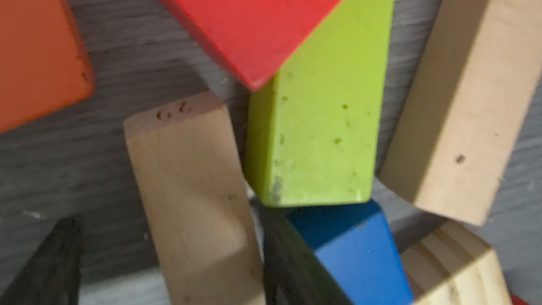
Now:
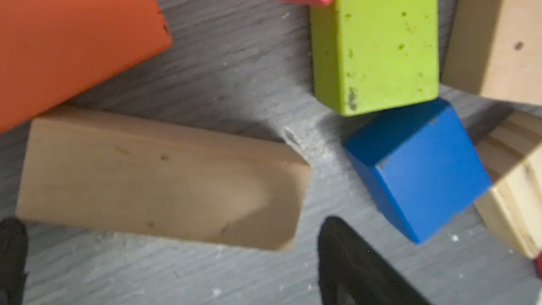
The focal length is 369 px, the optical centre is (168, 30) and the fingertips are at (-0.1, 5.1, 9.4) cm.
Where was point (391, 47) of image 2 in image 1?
[326, 140]
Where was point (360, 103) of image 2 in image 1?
[285, 195]
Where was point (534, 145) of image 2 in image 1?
[463, 265]
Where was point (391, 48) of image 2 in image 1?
[326, 141]
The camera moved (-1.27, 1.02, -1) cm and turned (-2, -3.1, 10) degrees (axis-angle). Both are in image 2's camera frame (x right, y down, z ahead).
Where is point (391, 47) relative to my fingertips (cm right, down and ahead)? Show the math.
Same point in image 1: (326, 140)
Lens distortion: small, but non-square pixels can throw off triangulation
Estimated depth ≈ 9.9 cm
Right of the camera = (x − centre x) × depth ÷ focal length = (391 − 168) × 9.9 ÷ 369 = 6.0 cm
Down from the camera = (y − centre y) × depth ÷ focal length = (47 − 30) × 9.9 ÷ 369 = 0.5 cm
From the fingertips = (right, down, depth) − fingertips = (6.0, 0.5, 9.9) − (-0.1, 5.1, 9.4) = (6.1, -4.6, 0.5) cm
Between the fingers? no
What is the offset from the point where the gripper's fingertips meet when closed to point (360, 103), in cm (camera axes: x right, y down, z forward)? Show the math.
Same point in image 1: (285, 195)
Lens distortion: small, but non-square pixels can throw off triangulation
Estimated depth ≈ 10.0 cm
Right of the camera = (x − centre x) × depth ÷ focal length = (360 − 168) × 10.0 ÷ 369 = 5.2 cm
Down from the camera = (y − centre y) × depth ÷ focal length = (103 − 30) × 10.0 ÷ 369 = 2.0 cm
From the fingertips = (right, down, depth) − fingertips = (5.2, 2.0, 10.0) − (-0.1, 5.1, 9.4) = (5.3, -3.1, 0.6) cm
Between the fingers? no
